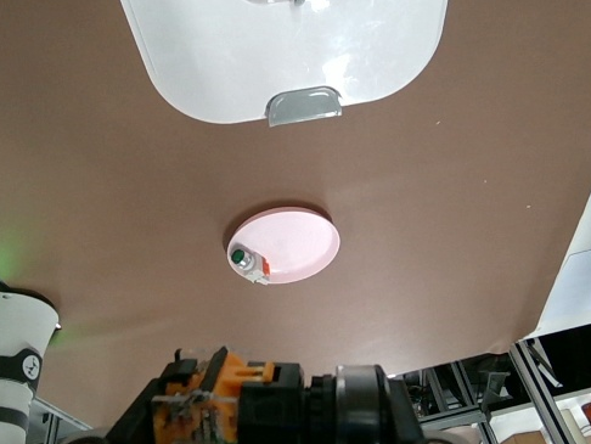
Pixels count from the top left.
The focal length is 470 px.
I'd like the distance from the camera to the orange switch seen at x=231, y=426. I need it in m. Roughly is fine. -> 0.12 m
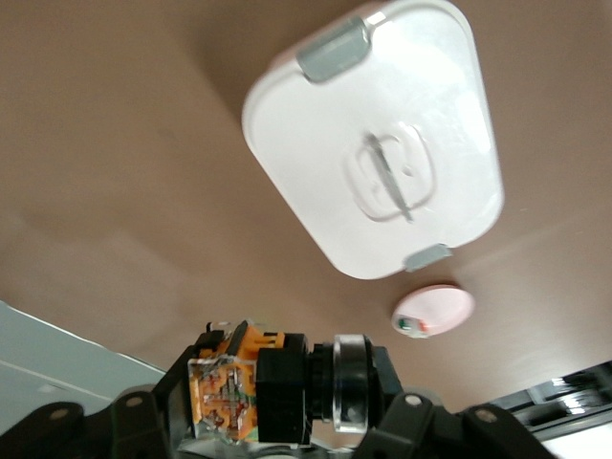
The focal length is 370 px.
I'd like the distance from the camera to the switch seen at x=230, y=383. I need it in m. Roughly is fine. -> 0.13 m
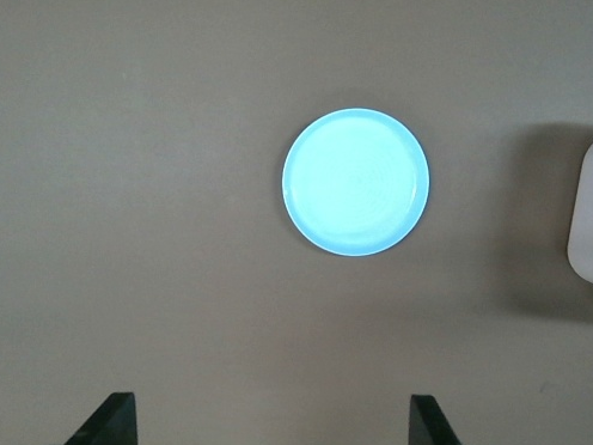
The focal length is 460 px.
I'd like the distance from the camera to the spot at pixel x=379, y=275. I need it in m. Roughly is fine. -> 0.62 m
